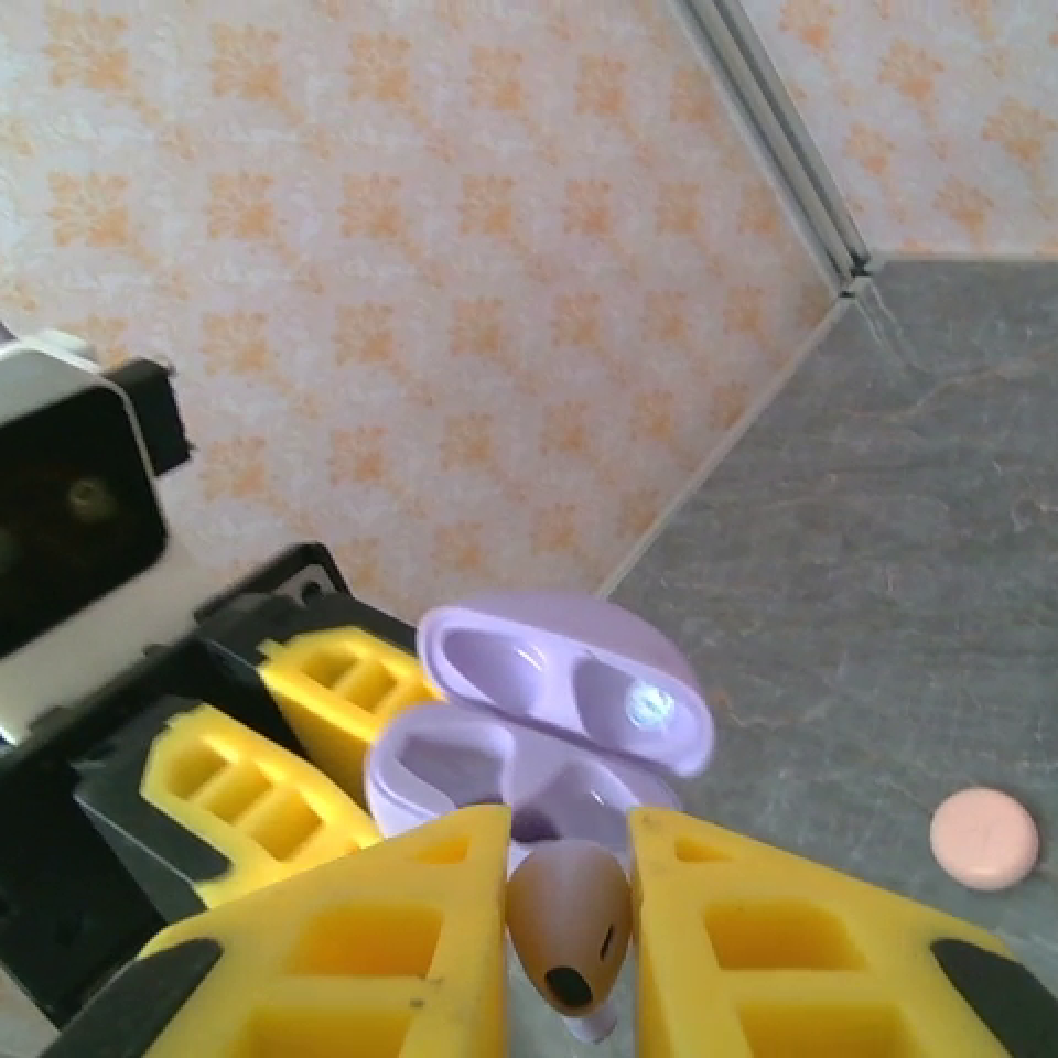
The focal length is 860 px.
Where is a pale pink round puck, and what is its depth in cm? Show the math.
Position in the image: (984, 827)
Endpoints: (985, 787), (985, 889)
Apparent size = 889 − 787 = 102 px
Physical size ≈ 4.8 cm
Depth = focal length × physical size ÷ apparent size = 860 × 4.8 ÷ 102 = 40.5 cm
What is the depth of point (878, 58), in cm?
67.2
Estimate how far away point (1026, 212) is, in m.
0.68
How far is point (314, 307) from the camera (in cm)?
64.8
